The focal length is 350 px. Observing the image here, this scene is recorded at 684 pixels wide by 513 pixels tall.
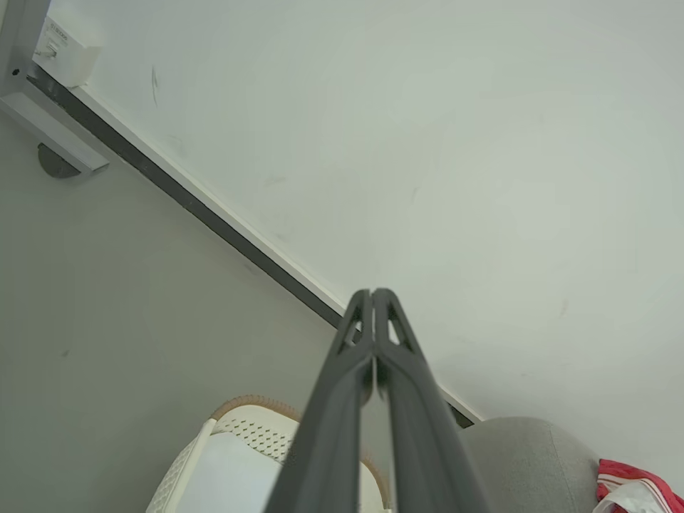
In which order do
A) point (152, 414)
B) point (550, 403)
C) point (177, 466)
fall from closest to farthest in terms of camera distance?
point (177, 466) → point (152, 414) → point (550, 403)

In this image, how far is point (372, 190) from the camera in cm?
67.5

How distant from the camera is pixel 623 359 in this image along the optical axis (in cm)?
76.1

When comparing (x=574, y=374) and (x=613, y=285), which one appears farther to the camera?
(x=574, y=374)

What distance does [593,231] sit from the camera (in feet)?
2.064

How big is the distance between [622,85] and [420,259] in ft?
1.458

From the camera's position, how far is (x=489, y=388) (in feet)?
2.916

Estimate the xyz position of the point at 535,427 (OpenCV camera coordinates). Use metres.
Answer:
(0.356, 0.315, 0.596)

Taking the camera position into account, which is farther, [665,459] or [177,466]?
[665,459]

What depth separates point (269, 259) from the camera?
2.608ft

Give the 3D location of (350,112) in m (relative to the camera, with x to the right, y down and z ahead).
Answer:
(0.017, -0.250, 0.611)

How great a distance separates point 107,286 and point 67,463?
0.256 m

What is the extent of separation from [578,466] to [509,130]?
57.8cm

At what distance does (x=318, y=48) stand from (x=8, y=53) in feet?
1.447

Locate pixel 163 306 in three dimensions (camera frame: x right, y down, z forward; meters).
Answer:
(-0.301, 0.084, 0.603)

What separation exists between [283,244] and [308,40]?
0.388 m

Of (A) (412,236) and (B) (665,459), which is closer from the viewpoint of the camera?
(A) (412,236)

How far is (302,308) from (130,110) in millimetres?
525

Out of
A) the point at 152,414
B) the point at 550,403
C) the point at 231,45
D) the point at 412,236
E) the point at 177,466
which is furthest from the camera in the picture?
the point at 550,403

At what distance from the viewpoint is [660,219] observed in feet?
1.944

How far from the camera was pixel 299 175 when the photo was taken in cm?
68.7

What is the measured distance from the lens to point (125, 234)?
0.636 meters

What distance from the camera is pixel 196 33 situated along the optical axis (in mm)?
595
